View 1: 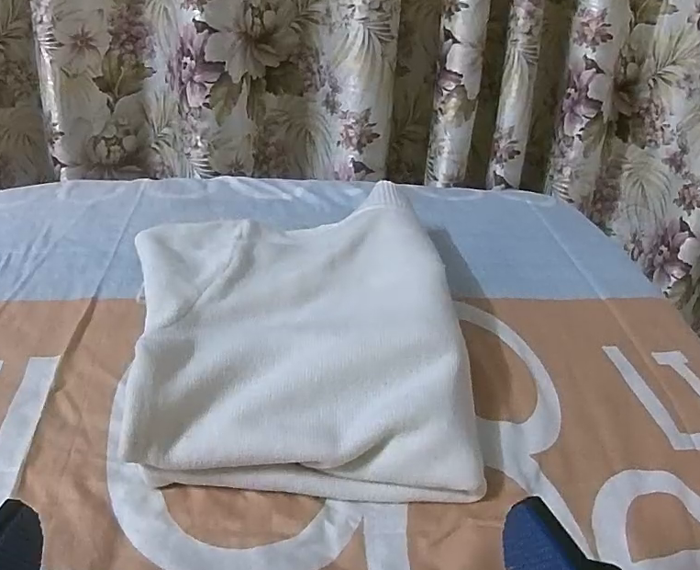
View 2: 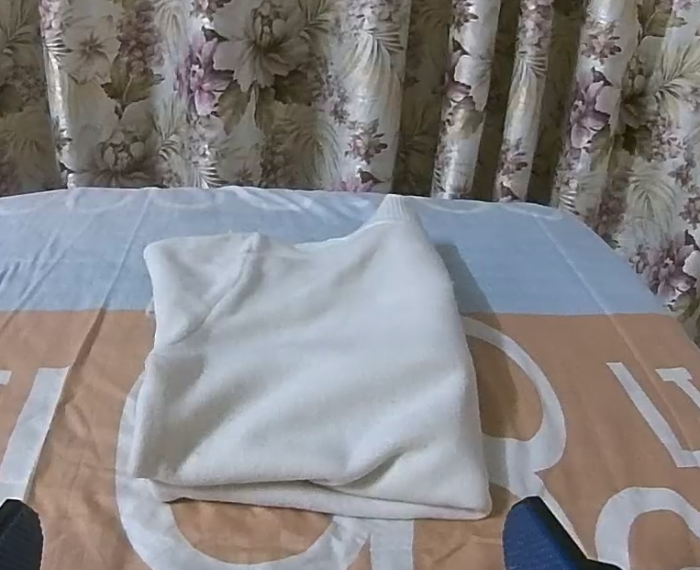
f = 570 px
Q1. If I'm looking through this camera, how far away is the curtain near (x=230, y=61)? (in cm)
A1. 68.9

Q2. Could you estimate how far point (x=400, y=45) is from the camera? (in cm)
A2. 70.2

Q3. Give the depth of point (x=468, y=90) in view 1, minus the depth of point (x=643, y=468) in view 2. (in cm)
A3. 41.9

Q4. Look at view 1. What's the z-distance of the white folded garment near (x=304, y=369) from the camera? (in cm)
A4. 29.6

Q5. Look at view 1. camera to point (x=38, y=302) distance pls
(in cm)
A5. 39.9

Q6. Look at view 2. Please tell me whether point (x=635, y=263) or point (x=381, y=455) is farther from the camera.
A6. point (x=635, y=263)

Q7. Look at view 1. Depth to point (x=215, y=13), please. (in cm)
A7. 65.3

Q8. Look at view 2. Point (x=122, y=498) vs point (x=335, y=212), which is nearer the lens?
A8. point (x=122, y=498)

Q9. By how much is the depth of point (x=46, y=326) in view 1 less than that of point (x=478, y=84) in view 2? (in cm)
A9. 35.7

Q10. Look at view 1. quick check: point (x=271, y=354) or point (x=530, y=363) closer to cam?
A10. point (x=271, y=354)

